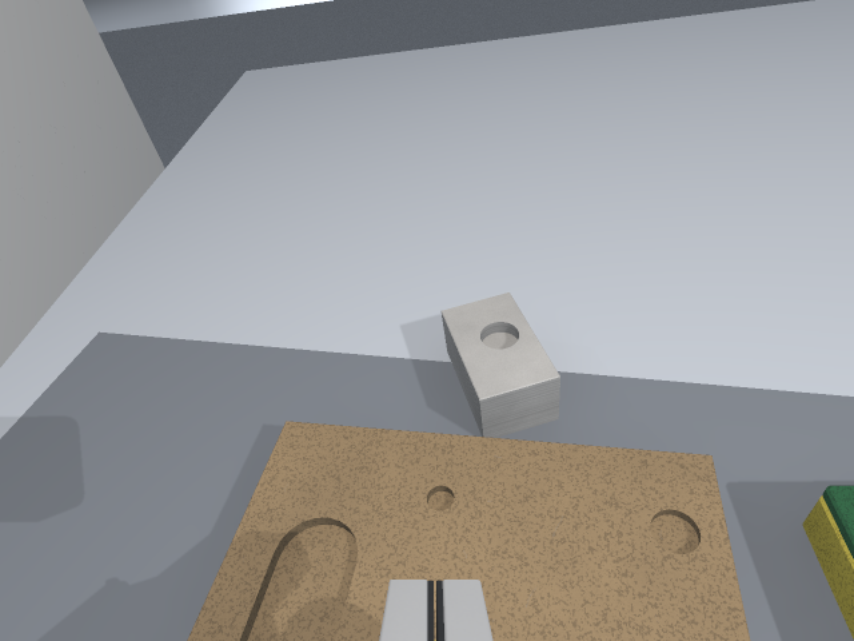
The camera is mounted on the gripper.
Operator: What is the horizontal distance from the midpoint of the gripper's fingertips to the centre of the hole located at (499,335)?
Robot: approx. 15.9 cm
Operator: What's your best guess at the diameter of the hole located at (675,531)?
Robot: approx. 1.8 cm
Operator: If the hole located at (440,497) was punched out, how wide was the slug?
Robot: approx. 1.2 cm
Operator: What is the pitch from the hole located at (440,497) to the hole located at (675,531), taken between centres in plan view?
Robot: approx. 9.2 cm
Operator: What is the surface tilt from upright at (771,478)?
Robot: approx. 90 deg
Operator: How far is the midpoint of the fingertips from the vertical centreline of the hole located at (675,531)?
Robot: approx. 9.7 cm
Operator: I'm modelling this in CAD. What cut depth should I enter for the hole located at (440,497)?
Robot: approx. 0.5 cm
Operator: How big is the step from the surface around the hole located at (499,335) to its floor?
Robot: approx. 0.8 cm
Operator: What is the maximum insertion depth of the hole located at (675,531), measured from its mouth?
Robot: approx. 0.4 cm
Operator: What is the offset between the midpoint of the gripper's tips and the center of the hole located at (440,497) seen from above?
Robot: approx. 7.0 cm
